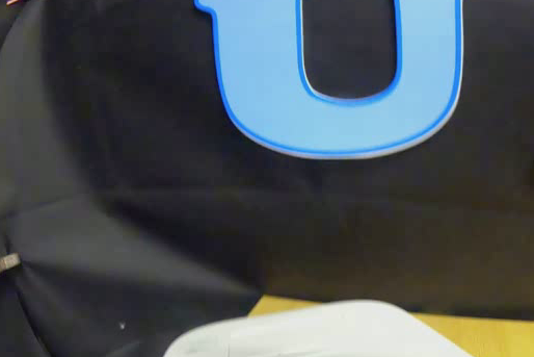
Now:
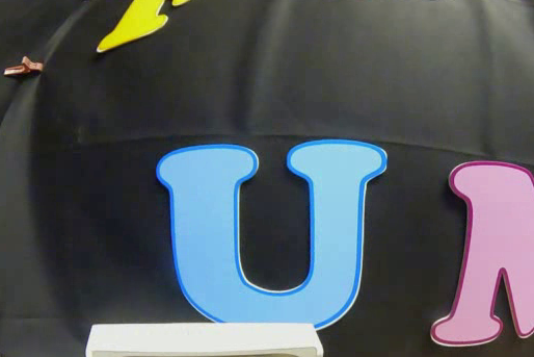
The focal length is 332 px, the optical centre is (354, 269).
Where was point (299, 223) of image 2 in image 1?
[382, 28]
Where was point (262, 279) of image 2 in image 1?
[334, 88]
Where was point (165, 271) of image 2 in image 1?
[211, 104]
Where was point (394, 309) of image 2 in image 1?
[499, 134]
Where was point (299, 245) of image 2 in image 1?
[383, 49]
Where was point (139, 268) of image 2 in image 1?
[178, 109]
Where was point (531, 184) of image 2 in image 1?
out of view
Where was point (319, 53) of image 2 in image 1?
out of view
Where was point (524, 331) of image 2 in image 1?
out of view
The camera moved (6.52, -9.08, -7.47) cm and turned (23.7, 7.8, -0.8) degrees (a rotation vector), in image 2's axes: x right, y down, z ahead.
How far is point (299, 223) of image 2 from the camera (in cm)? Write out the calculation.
Match in image 1: (382, 28)
Lens distortion: too large to triangulate
Depth ≈ 44.7 cm
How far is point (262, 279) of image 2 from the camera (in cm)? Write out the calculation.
Match in image 1: (334, 88)
Lens distortion: too large to triangulate
Depth ≈ 46.8 cm
